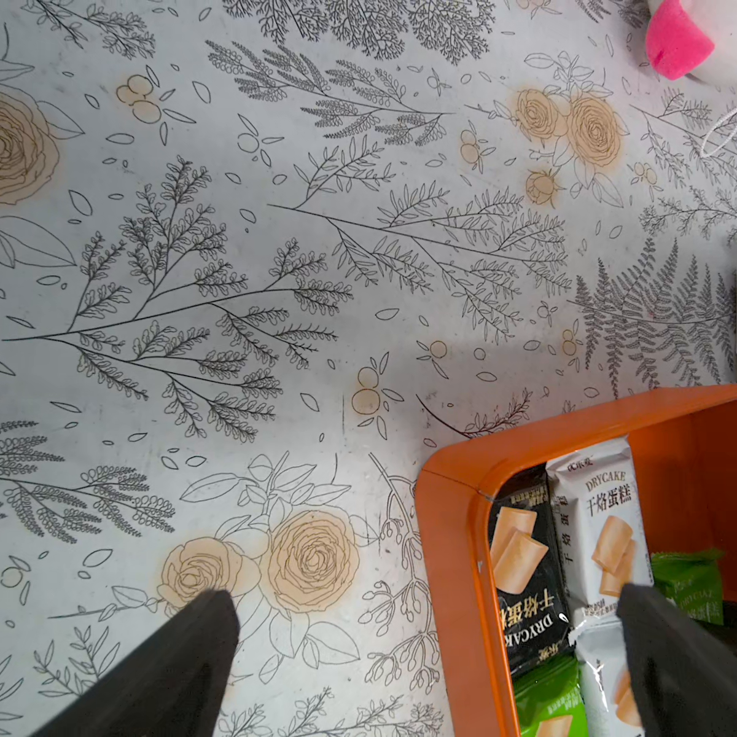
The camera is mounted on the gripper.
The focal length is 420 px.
### How much more forward travel do the fingers need to be level with the black packet at (536,623) (cm)? Digits only.
4.6

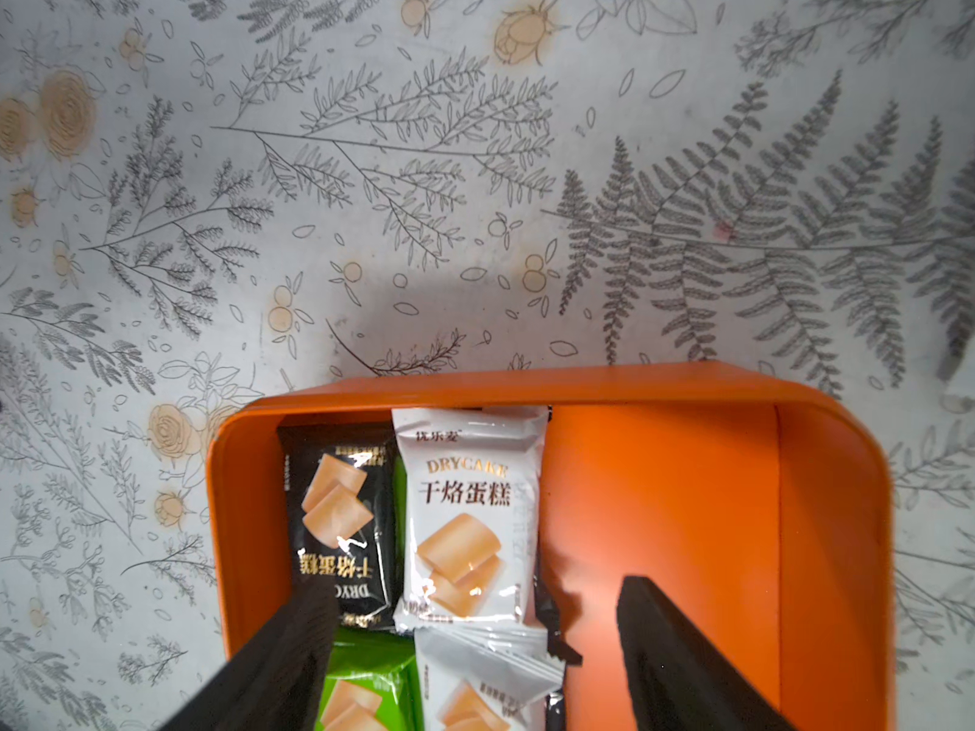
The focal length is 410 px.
### How much more forward travel do the fingers need to be level with the black packet at (358,561) (cm)? Digits only.
4.2

